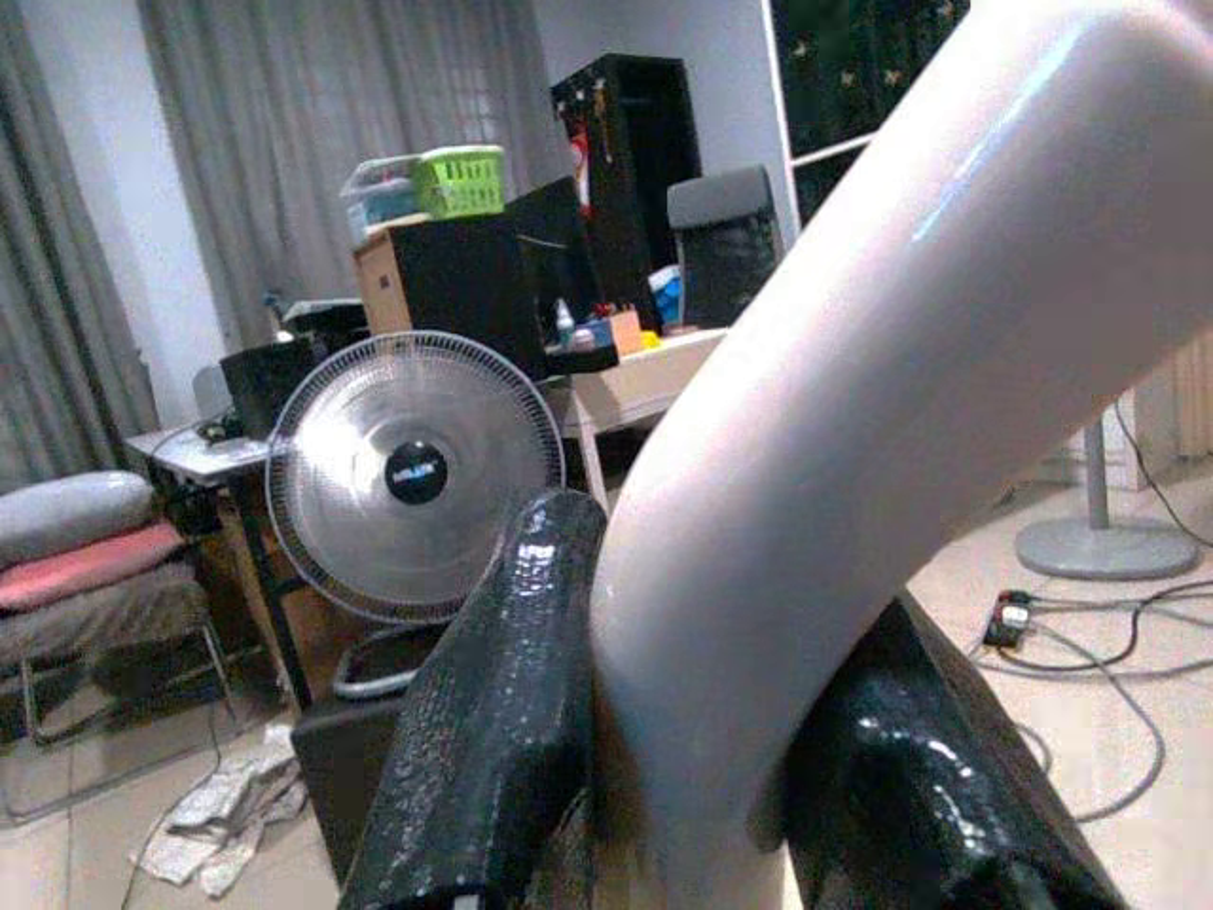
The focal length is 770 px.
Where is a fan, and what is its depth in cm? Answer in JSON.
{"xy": [414, 440], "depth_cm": 108.3}
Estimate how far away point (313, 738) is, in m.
1.022
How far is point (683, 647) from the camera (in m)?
0.060
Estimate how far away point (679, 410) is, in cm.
6.5
